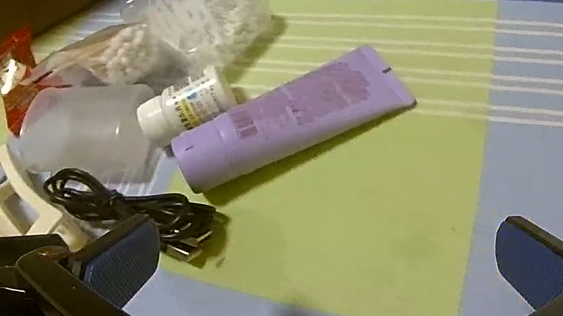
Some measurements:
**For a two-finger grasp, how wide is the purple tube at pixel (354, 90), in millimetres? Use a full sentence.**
The width of the purple tube at pixel (354, 90) is 32 millimetres.

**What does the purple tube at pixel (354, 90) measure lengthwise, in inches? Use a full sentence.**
The maximum extent of the purple tube at pixel (354, 90) is roughly 4 inches.

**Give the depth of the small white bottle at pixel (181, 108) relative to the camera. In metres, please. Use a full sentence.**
Looking through the camera, the small white bottle at pixel (181, 108) is about 0.25 metres away.

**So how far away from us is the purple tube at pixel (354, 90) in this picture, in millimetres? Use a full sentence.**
The purple tube at pixel (354, 90) appears at a camera distance of 246 millimetres.

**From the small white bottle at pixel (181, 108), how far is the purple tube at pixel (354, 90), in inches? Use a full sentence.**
From the small white bottle at pixel (181, 108) to the purple tube at pixel (354, 90) it is 3 inches.

